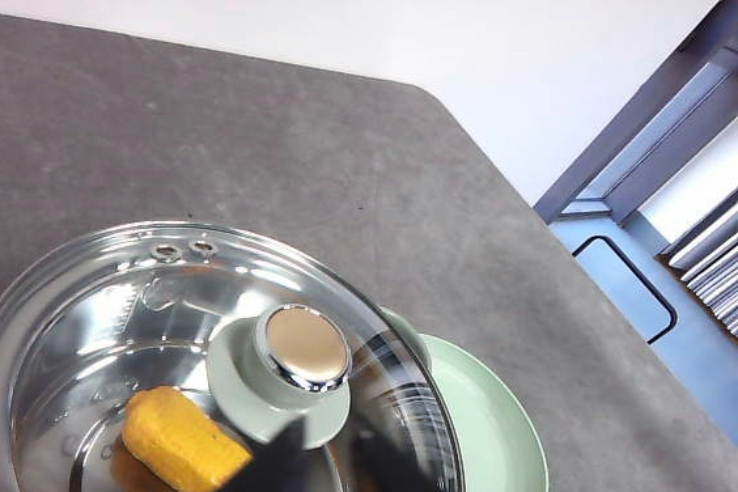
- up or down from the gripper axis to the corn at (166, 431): down
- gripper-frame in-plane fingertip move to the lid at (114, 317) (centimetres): 11.7 left, then 4.3 down
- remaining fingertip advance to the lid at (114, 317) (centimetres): 18.8
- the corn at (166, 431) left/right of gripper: left
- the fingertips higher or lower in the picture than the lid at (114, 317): lower
